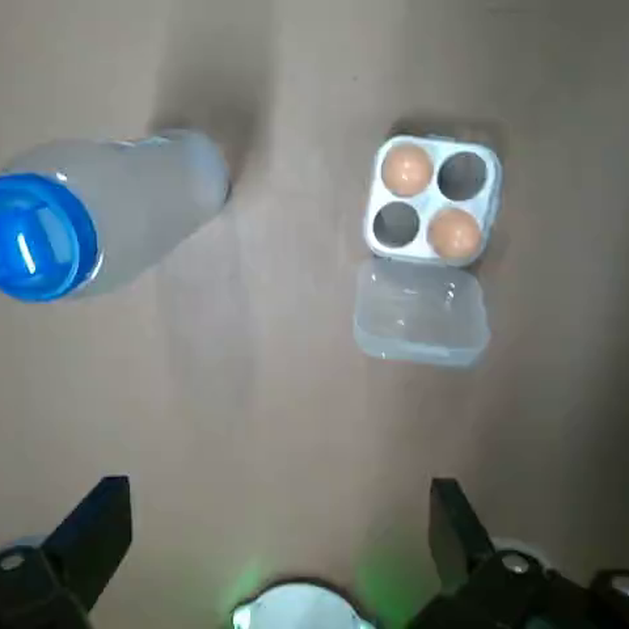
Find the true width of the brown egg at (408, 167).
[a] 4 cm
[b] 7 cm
[a] 4 cm
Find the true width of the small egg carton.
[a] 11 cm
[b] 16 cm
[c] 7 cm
[a] 11 cm
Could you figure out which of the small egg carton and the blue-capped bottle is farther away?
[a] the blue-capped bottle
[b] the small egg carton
[b] the small egg carton
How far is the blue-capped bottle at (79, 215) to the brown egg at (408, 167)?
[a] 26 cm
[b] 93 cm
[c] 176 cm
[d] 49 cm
[a] 26 cm
